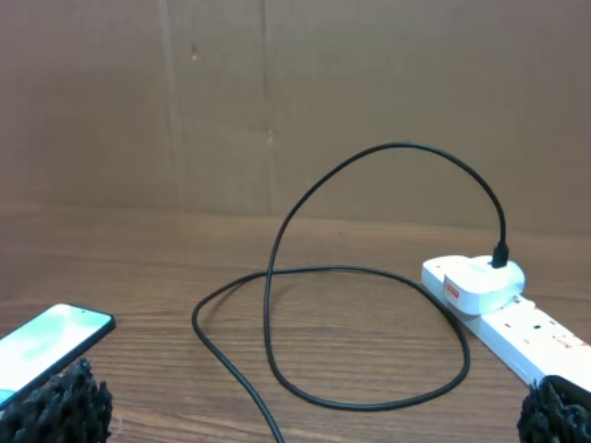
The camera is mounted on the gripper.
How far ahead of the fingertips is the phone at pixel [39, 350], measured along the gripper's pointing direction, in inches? 8.6 inches
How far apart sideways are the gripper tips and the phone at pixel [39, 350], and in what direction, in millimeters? left 247 millimeters
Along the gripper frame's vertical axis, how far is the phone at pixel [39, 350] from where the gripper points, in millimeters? down 168 millimeters
